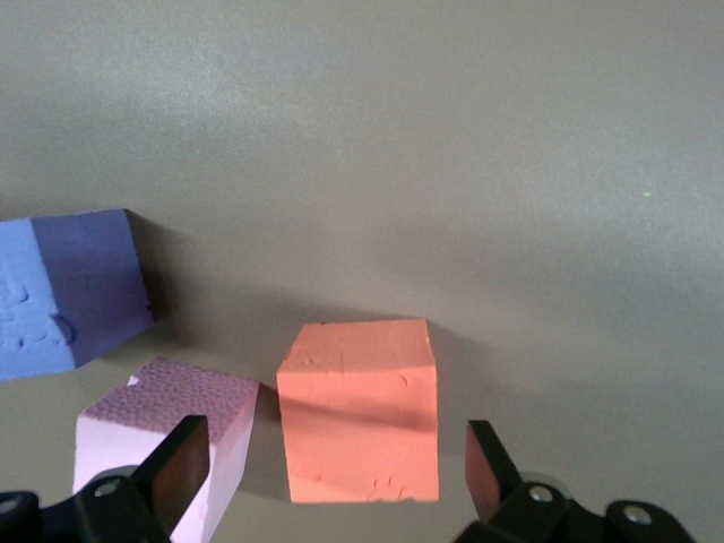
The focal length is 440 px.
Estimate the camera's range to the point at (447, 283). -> 21.7 centimeters.
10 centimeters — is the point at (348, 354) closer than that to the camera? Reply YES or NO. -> NO.
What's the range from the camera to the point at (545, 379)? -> 22.4 centimeters.
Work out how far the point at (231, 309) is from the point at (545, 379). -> 16.6 centimeters.
